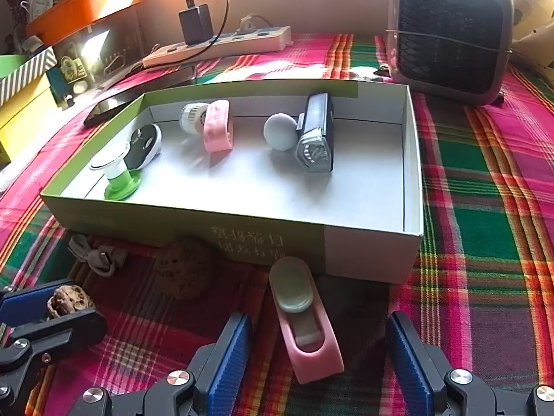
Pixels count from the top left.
Not the length, the width: how wide is the pink clip-like gadget at (311, 343)? Reply in plain English. -> 2cm wide.
Which of these two is further from the camera: the pink clip-like gadget at (311, 343), the white ball at (281, 136)? Reply in plain English. -> The white ball is farther.
